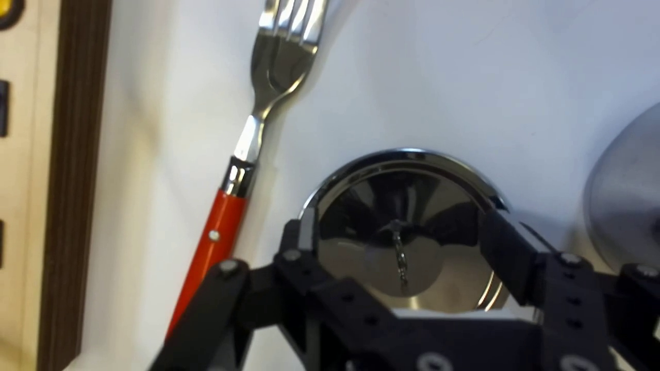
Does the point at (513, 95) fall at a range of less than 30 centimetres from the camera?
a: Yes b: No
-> a
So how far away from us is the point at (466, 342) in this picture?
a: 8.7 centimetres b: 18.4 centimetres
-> a
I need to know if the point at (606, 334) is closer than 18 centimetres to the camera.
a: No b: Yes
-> b
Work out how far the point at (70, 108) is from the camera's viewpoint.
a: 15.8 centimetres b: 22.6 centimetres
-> a
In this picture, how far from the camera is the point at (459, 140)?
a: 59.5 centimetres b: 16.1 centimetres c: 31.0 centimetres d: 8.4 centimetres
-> b
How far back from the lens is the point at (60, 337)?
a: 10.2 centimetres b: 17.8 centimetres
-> b
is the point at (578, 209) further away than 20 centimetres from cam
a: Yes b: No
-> b
